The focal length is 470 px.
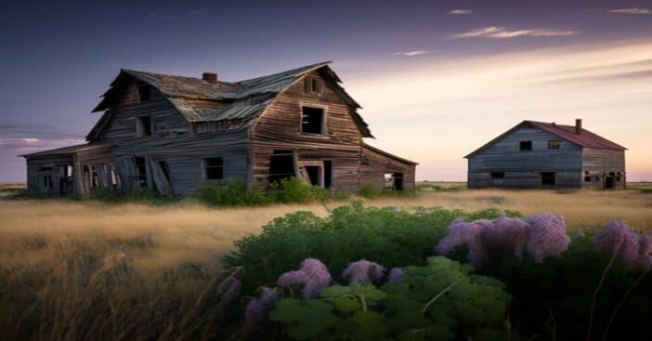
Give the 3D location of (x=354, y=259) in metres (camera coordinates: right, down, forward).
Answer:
(0.29, 0.93, 4.91)

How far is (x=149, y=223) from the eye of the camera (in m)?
13.0

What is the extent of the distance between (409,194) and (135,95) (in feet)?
55.4

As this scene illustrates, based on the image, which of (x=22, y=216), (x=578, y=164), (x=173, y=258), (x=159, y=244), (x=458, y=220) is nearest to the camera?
(x=458, y=220)

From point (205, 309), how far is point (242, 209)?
13.4 m

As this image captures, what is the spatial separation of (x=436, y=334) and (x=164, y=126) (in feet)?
79.4

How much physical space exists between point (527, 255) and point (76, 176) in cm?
2773

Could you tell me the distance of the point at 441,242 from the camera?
445 cm

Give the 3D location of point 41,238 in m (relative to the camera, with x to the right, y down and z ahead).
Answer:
(-6.48, 1.54, 10.72)

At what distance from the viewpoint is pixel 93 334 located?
12.9 ft

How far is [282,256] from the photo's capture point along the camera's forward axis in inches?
196

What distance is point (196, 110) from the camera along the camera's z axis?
24.6 m

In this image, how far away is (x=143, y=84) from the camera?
1052 inches

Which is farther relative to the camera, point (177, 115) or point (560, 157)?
point (560, 157)

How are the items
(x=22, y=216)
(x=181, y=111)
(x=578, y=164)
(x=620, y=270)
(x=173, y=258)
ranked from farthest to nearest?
(x=578, y=164), (x=181, y=111), (x=22, y=216), (x=173, y=258), (x=620, y=270)

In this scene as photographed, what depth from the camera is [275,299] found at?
3.84 meters

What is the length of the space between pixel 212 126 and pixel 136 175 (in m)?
6.70

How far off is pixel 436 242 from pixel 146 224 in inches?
380

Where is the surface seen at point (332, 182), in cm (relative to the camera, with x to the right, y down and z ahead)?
(32, 65, 2513)

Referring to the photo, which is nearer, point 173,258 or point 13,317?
point 13,317

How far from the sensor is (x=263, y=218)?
14.3 meters

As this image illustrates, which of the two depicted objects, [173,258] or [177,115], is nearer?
[173,258]

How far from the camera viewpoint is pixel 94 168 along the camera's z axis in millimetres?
28076
